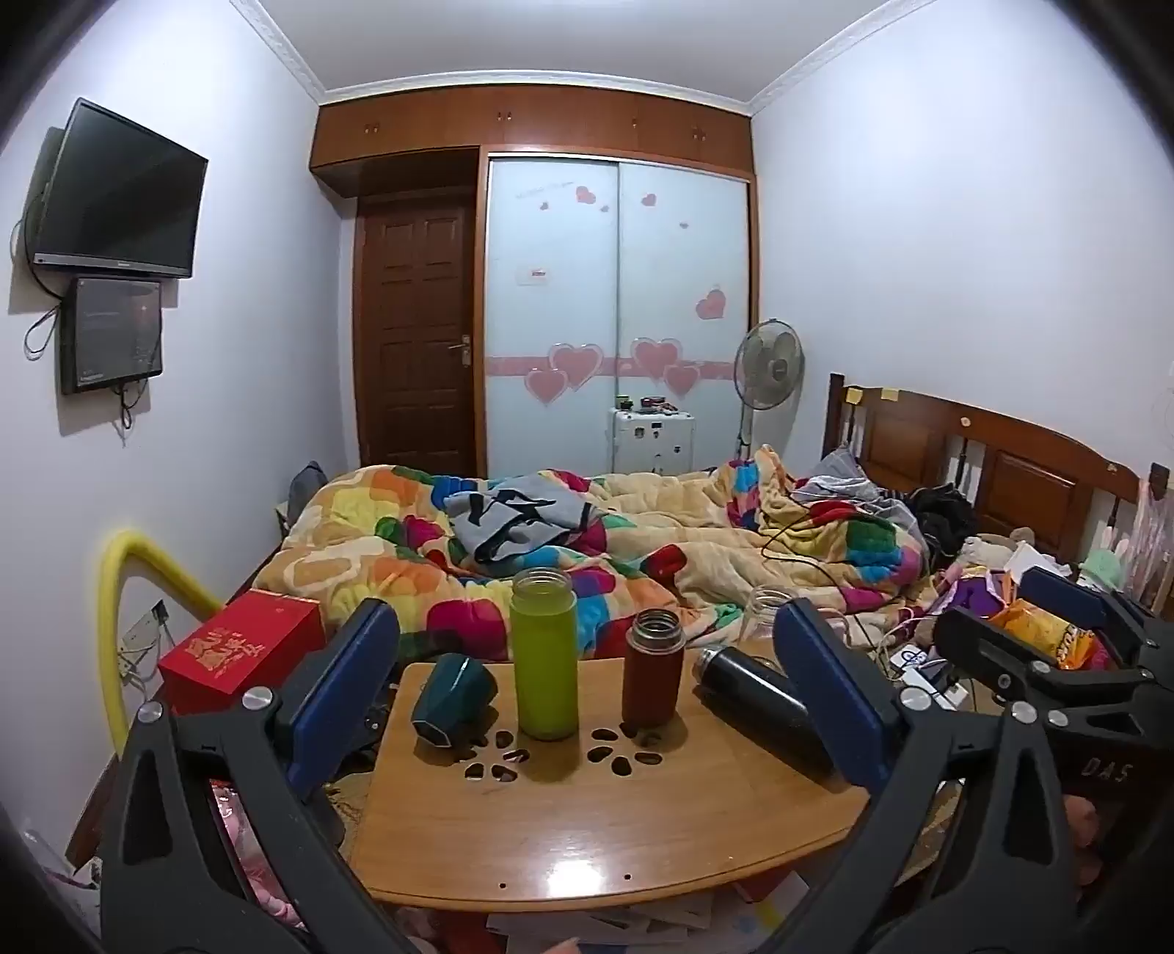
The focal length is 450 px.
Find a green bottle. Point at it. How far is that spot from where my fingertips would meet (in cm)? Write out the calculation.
Where the fingertips would meet: at (587, 591), depth ~ 13.1 cm
Green bottle: at (544, 641), depth ~ 37.8 cm
Ahead = object depth - fingertip depth = 37.8 - 13.1 = 24.7 cm
Right of the fingertips ~ -3.9 cm
Down from the fingertips ~ 11.2 cm
Distance = sqrt(ahead**2 + right**2 + down**2) = sqrt(24.7**2 + (-3.9)**2 + 11.2**2) = 27.4 cm
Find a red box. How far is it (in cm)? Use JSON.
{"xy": [263, 634], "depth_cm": 50.3}
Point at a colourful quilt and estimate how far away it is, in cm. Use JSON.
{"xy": [687, 544], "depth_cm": 90.2}
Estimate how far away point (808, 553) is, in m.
0.956
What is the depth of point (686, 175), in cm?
213.1
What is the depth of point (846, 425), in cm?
168.1
